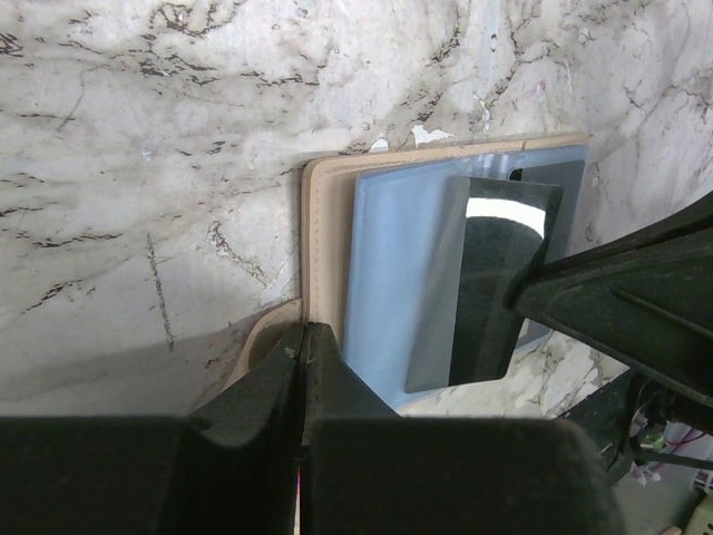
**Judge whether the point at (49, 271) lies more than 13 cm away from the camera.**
No

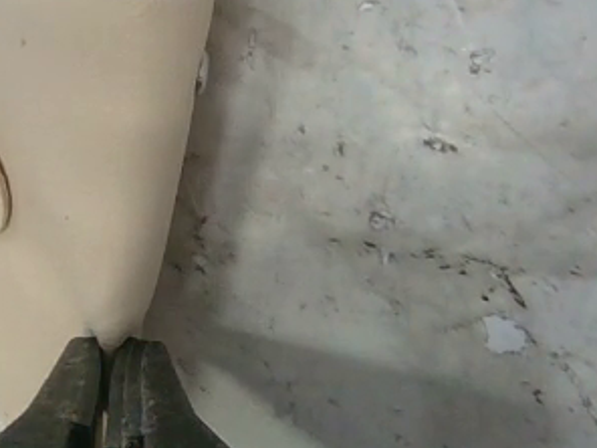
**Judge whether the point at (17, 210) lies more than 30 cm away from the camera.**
No

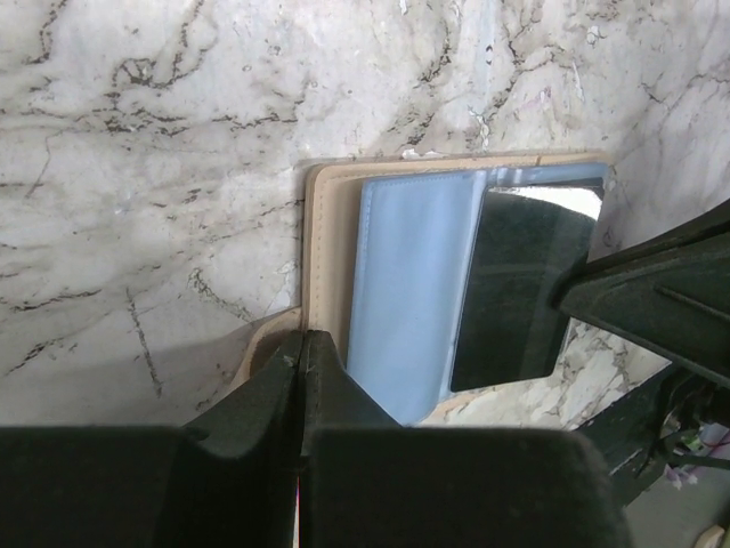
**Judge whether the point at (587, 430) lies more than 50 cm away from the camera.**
No

